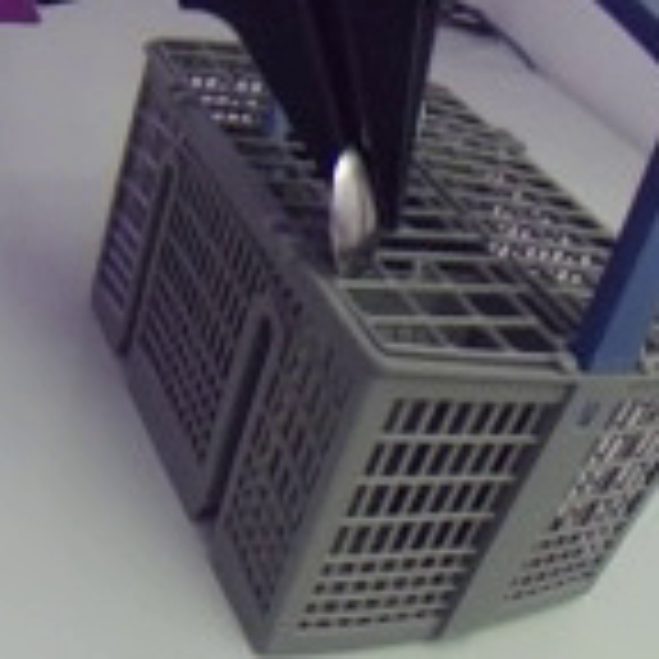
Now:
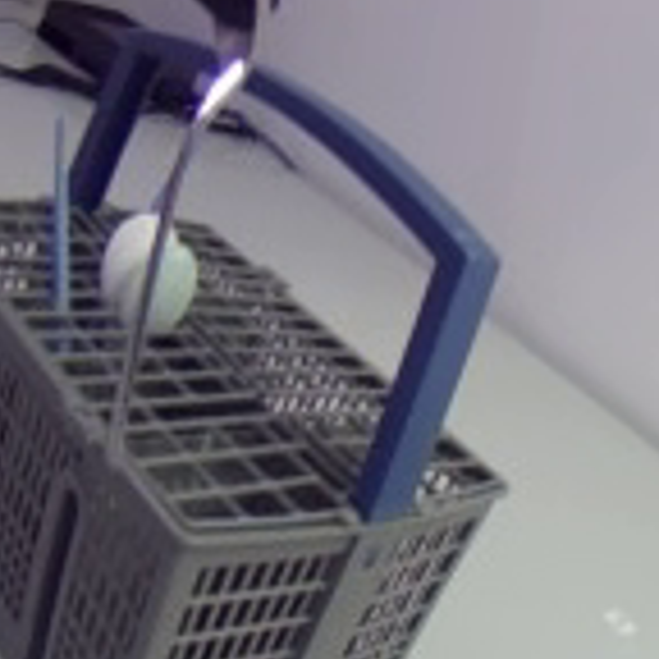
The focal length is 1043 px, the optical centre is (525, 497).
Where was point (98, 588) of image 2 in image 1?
[291, 421]
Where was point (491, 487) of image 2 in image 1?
out of view
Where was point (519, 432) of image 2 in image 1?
out of view
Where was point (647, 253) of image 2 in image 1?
out of view
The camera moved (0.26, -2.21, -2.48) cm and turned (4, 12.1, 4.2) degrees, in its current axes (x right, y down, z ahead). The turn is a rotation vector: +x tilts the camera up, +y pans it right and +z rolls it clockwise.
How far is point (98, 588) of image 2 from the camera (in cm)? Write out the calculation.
In image 1: (291, 421)
Lens distortion: too large to triangulate
Depth by eye ≈ 29.4 cm
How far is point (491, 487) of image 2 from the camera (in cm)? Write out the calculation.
In image 1: out of view, so can't triangulate
Depth by eye ≈ 37.3 cm
